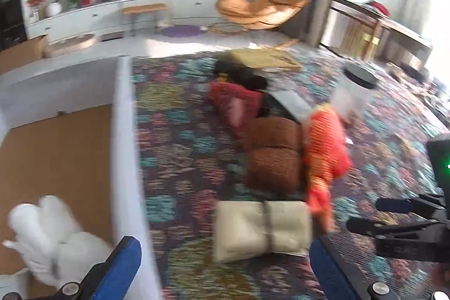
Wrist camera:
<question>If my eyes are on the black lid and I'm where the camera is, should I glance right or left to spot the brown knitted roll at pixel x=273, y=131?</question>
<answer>Left</answer>
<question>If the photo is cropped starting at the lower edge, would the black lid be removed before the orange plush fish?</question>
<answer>No</answer>
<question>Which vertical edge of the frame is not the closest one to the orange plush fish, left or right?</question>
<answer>Left</answer>
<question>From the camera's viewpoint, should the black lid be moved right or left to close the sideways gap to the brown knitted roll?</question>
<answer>Left</answer>
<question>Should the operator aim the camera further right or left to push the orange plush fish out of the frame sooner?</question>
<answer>Left</answer>
